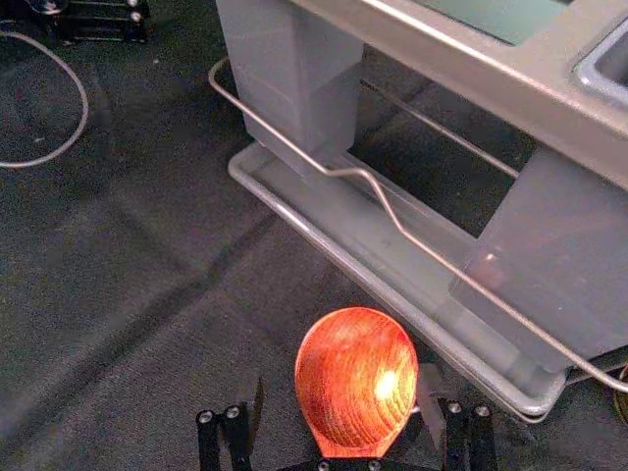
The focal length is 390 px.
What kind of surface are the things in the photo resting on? They are resting on a black, slightly wrinkled cloth.
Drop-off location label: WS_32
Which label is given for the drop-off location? The drop-off location is labelled WS_32.
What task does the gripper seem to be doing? Picking up or moving a wooden spoon
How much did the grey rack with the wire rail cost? The photo doesn't show what the rack cost, so I can't tell.
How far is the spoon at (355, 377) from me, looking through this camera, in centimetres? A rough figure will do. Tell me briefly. The camera depth at the spoon at (355, 377) is 20 cm.
